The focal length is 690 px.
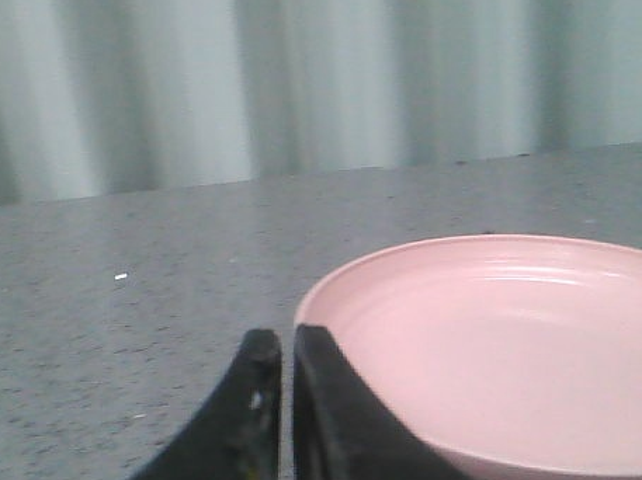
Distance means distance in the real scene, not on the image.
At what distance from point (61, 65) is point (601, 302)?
1.537 feet

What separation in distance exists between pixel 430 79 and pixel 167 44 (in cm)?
24.9

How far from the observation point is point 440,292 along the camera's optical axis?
0.38 m

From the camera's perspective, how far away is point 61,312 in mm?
401

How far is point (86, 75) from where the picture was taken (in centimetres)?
59.9

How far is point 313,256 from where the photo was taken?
1.515 feet

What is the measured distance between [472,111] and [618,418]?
446 millimetres

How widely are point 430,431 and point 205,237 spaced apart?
278 millimetres

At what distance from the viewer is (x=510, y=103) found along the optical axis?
66.2 cm

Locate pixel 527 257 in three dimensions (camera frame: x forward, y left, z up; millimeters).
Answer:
(383, -111, -9)

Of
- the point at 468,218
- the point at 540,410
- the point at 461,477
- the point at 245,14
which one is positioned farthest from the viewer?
the point at 245,14

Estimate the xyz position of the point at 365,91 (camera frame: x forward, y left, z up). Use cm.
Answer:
(64.6, -4.2, 13.9)

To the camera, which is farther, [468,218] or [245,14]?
[245,14]

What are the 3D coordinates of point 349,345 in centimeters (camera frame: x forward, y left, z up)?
(33.3, -1.3, -5.0)

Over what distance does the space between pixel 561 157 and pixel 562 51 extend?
0.10 meters

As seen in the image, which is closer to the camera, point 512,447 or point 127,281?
point 512,447

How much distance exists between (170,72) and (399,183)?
0.23m

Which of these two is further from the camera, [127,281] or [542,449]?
[127,281]

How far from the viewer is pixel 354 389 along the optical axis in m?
0.09

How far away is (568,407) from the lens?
0.934 feet

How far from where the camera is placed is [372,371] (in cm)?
31.6

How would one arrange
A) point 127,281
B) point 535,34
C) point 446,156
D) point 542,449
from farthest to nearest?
point 446,156 → point 535,34 → point 127,281 → point 542,449

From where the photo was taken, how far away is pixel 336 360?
0.10 meters
